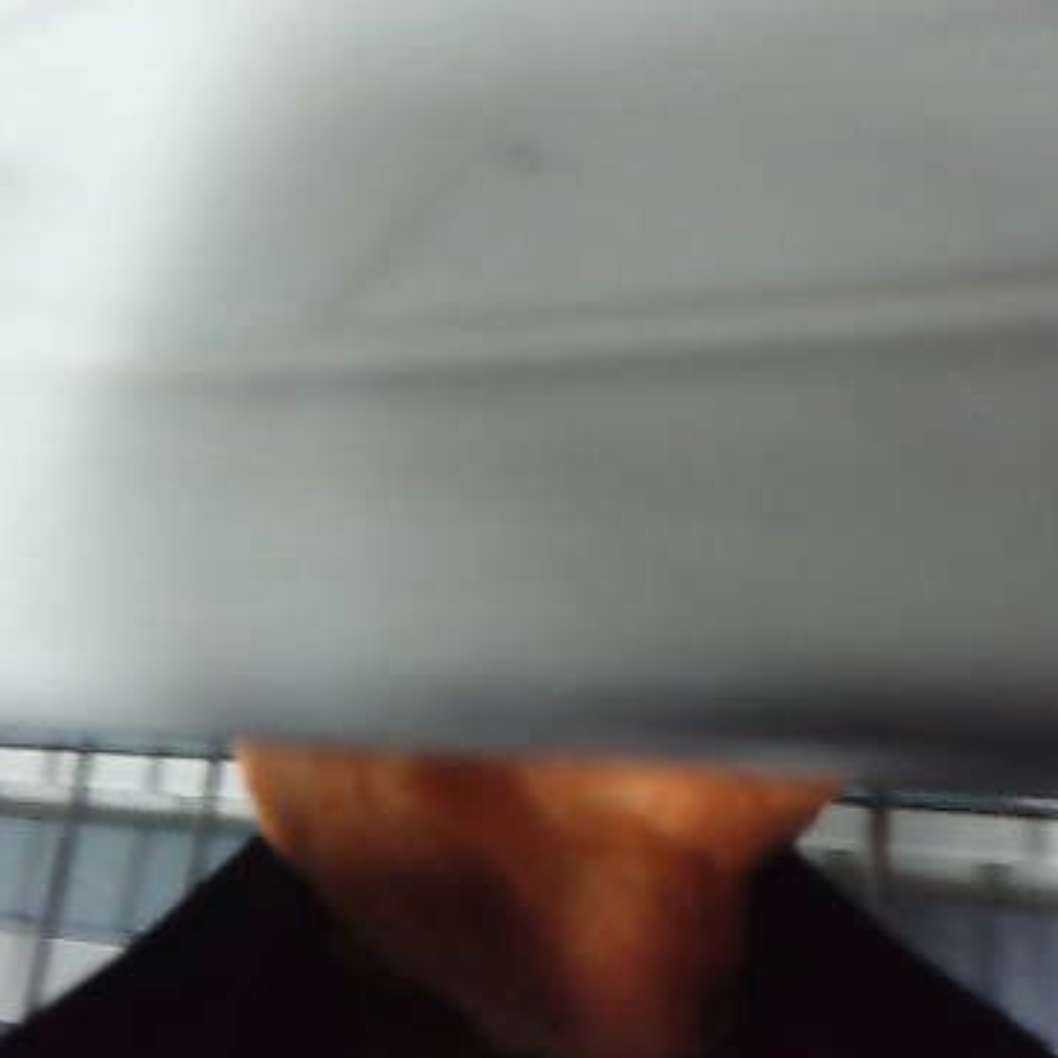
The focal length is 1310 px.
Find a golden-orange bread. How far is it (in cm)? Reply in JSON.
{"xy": [562, 896], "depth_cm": 5.9}
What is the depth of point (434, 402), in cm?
6.1
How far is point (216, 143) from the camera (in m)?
0.060
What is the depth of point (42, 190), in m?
0.063
